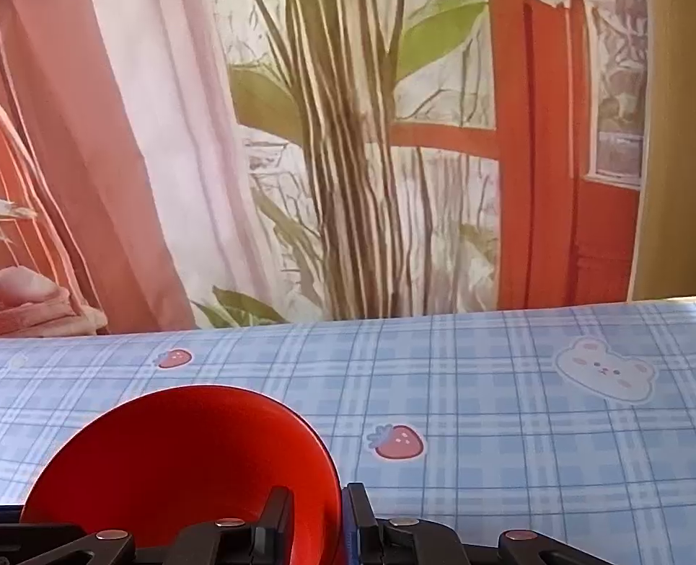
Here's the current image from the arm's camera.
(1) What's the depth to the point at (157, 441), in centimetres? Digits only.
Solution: 19.0
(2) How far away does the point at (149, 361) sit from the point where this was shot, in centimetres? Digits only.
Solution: 38.3
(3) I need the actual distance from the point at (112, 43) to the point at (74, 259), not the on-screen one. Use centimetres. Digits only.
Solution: 23.8
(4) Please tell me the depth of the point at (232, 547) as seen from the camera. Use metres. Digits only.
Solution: 0.089
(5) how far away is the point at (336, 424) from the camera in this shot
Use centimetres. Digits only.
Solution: 29.9
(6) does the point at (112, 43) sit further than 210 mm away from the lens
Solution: Yes
